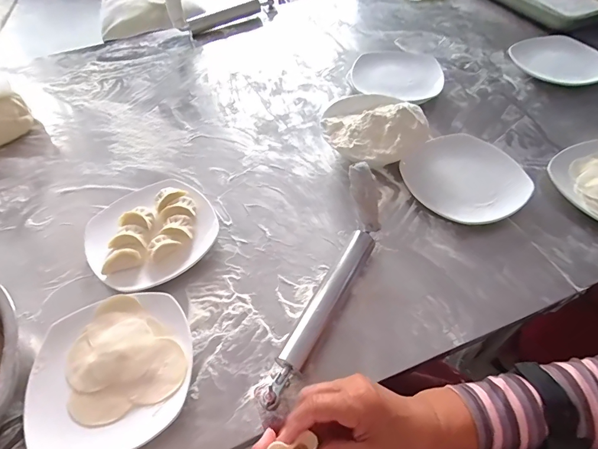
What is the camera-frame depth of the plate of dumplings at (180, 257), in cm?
54.8
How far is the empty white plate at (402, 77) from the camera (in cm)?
78.2
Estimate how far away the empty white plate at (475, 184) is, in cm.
58.6
